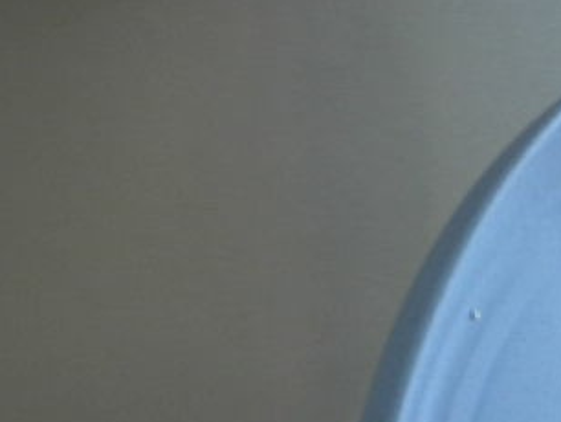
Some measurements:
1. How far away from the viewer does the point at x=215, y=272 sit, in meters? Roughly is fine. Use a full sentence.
The camera is separated from the point at x=215, y=272 by 0.29 meters.
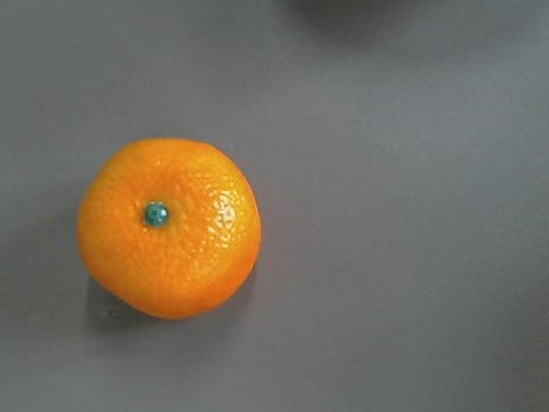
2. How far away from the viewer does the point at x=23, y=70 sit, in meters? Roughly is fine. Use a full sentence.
The camera is separated from the point at x=23, y=70 by 0.34 meters.
